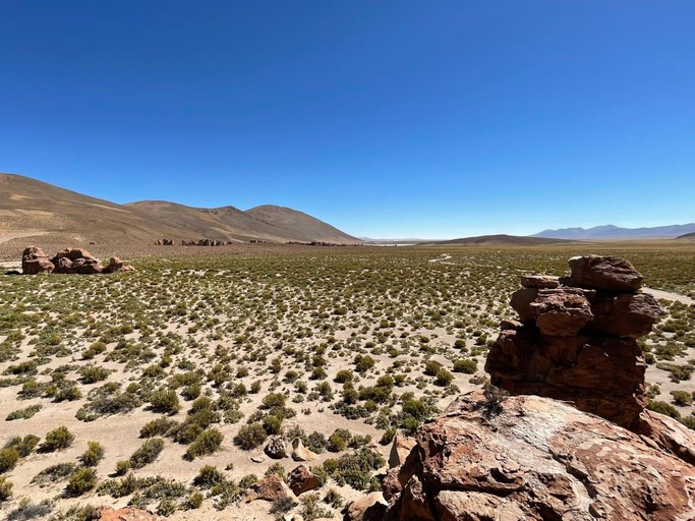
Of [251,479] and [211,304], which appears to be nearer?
[251,479]

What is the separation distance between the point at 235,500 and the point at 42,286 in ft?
114

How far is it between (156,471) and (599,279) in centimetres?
1271

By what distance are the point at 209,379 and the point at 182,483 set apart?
5.96 m

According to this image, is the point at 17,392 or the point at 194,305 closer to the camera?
the point at 17,392

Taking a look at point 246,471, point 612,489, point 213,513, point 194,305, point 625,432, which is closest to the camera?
point 612,489

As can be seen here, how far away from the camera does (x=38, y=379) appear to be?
1224cm

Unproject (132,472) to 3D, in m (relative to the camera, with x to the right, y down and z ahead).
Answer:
(-5.28, 5.21, 7.65)

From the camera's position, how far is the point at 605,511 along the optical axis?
3.51 m

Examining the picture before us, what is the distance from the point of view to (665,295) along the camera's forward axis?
30.5 meters

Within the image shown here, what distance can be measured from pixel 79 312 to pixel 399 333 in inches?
857

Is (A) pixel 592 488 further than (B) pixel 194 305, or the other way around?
(B) pixel 194 305

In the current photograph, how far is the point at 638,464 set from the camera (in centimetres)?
400

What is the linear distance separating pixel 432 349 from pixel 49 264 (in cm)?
4659

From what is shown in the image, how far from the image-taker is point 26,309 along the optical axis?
2132cm

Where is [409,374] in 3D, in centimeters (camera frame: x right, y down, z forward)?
(265, 499, 1412)

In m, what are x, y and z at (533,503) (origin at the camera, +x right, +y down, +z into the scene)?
(1.99, 2.62, 3.56)

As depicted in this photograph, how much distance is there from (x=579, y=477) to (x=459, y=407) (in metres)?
1.66

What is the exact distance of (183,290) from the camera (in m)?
30.7

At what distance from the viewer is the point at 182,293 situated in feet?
95.8

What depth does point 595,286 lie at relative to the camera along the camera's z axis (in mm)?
9339

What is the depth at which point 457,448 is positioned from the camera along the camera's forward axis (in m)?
4.27

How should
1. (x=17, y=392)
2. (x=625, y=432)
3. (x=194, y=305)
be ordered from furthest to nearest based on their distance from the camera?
(x=194, y=305) > (x=17, y=392) > (x=625, y=432)
